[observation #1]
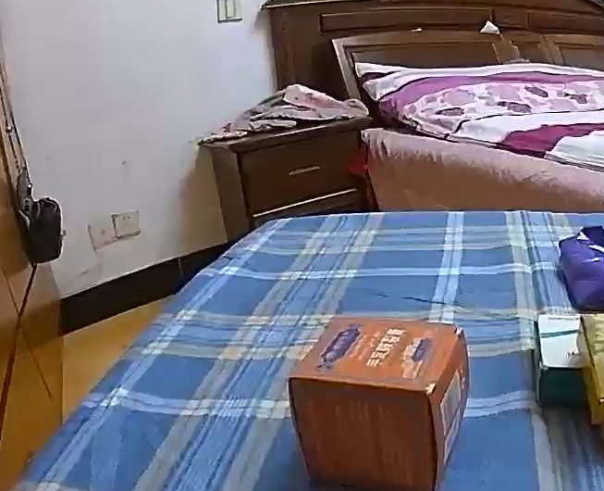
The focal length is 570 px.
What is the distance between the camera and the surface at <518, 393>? About 0.2 meters
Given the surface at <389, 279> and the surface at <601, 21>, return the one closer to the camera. The surface at <389, 279>
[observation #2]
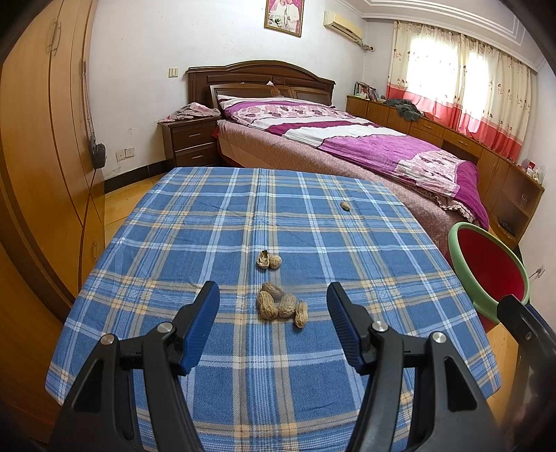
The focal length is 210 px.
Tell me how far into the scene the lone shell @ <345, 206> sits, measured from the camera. About 0.4 meters
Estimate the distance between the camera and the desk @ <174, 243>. About 0.3 meters
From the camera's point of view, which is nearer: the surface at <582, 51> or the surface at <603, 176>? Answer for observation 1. The surface at <603, 176>
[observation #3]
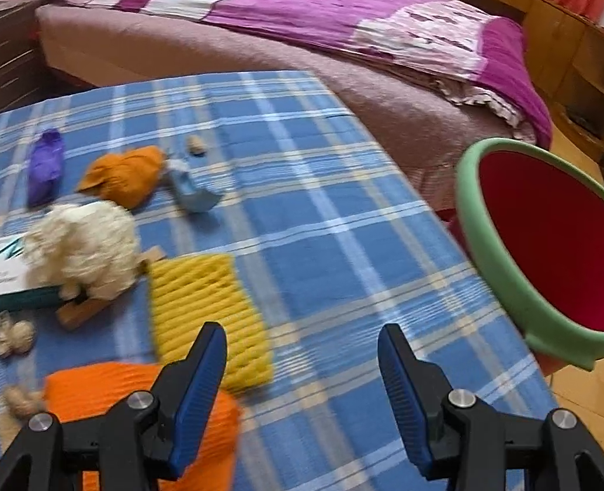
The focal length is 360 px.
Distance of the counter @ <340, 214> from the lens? About 0.3 meters
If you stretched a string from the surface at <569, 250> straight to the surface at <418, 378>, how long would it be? About 0.4 meters
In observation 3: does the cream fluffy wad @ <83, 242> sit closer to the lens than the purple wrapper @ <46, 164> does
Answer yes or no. Yes
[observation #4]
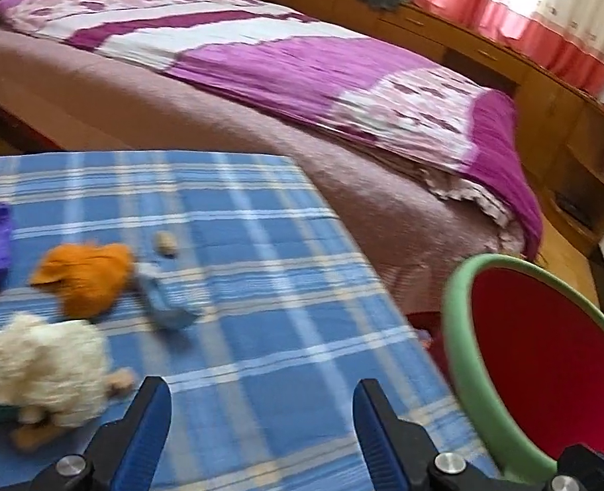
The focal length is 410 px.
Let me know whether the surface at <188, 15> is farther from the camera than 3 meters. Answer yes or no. No
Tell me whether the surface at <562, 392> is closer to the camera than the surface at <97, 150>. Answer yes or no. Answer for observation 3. No
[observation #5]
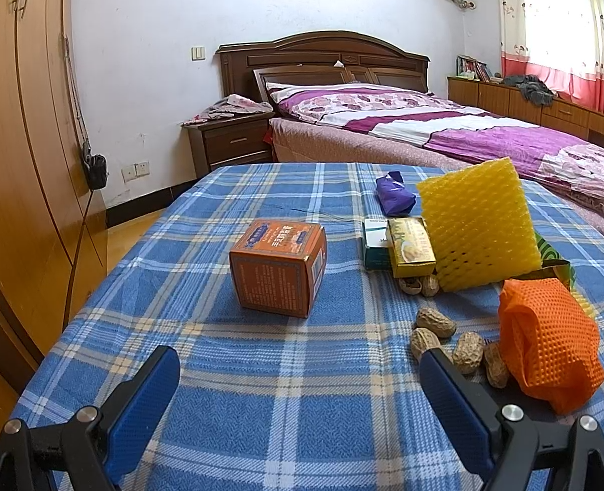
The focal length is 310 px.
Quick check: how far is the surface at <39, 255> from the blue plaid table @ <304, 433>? About 0.6 meters
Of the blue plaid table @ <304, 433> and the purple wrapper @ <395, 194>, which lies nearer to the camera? The blue plaid table
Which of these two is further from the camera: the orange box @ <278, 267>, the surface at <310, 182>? The surface at <310, 182>
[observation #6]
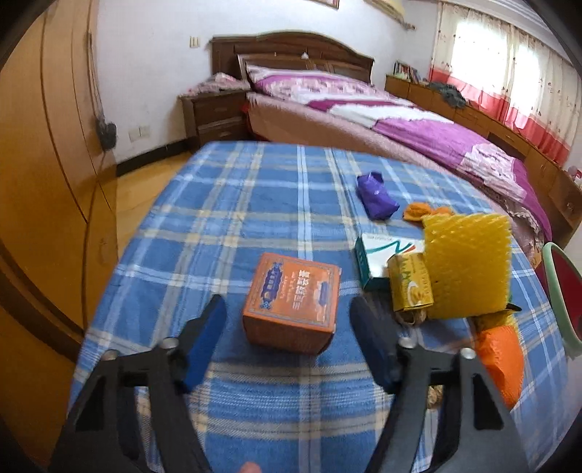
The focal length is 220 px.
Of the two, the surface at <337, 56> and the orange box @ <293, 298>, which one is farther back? The surface at <337, 56>
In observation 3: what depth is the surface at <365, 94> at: About 0.7 meters
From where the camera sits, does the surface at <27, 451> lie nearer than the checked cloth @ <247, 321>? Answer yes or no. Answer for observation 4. Yes
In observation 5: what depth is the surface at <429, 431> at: About 0.1 meters
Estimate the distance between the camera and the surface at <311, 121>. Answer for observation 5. About 1.5 meters
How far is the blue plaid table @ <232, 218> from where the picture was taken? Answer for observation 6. About 0.2 meters
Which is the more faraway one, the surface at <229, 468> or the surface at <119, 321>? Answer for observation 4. The surface at <119, 321>
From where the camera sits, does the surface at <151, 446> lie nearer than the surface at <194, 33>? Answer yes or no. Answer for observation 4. Yes
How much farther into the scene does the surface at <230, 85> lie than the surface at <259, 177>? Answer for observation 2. About 1.2 meters
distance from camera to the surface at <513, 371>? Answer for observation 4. About 0.4 meters
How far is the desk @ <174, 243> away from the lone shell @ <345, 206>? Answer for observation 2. About 0.3 meters
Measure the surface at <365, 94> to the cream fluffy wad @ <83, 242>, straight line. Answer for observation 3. About 0.7 meters
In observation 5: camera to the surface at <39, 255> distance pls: About 0.4 meters
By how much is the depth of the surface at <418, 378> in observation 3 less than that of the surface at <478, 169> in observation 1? 1.2 meters
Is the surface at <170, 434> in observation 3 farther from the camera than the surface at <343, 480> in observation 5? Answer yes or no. No
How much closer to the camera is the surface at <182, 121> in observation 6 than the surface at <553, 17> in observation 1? 0.9 meters
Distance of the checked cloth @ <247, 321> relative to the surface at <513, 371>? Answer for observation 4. About 0.4 meters
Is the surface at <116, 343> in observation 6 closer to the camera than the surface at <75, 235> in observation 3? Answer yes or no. Yes
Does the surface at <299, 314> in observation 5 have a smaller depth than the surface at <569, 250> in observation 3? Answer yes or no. Yes
